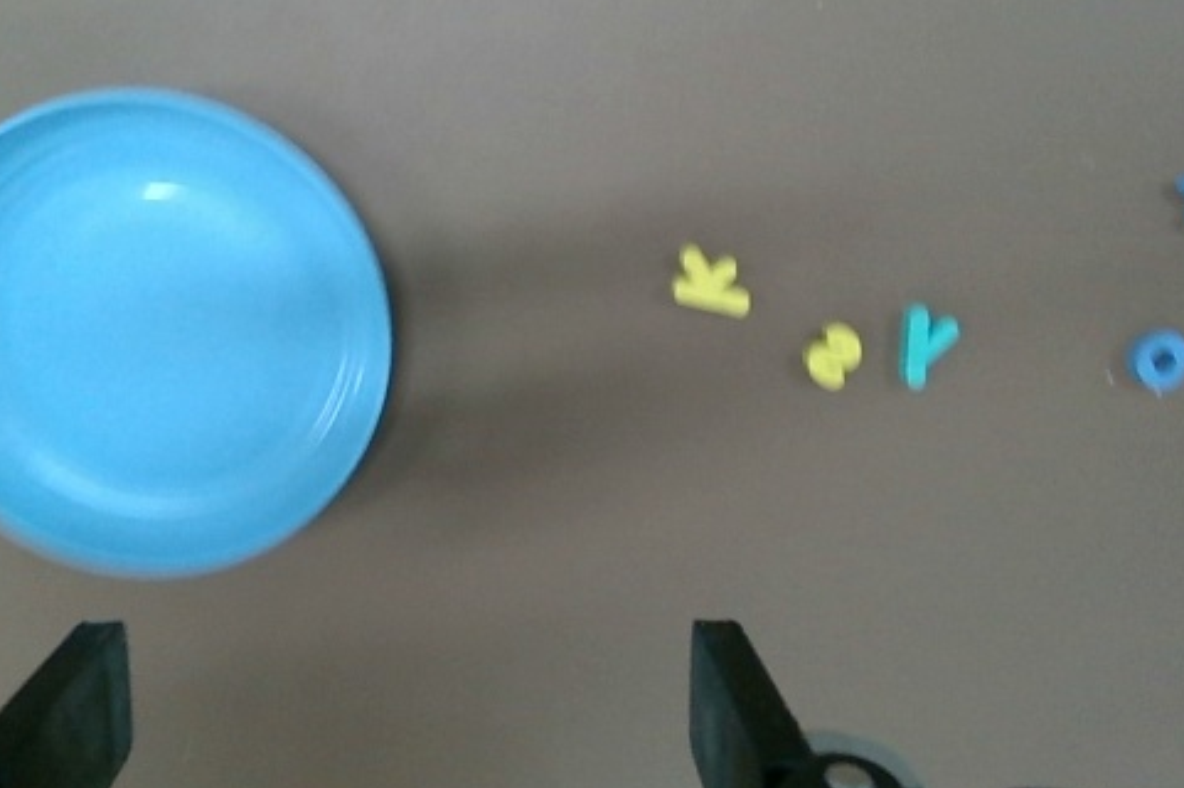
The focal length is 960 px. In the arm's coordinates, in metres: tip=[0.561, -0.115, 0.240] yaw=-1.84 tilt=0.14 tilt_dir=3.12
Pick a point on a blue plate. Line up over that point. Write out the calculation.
Blue plate: pixel (139, 345)
Spot straight below the gripper: (427, 300)
Error right in the image: about -0.120 m
Error up in the image: about -0.015 m
Image right, in the arm's axes = (cos(yaw), sin(yaw)) = (cos(-1.84), sin(-1.84)) = (-0.266, -0.964)
Image up, in the arm's axes = (-sin(yaw), cos(yaw)) = (0.964, -0.266)
Move = error right * image right + error up * image up = -0.120 * (-0.266, -0.964) + (-0.015) * (0.964, -0.266) = (0.017, 0.120) m
Goal = tip + move = (0.561, -0.115) + (0.017, 0.120) = (0.578, 0.005) m
Length of the move = sqrt(0.017^2 + 0.120^2) = 0.121 m
Lined up to begin with (within 0.02 m)? 0.121 >= 0.02, so no
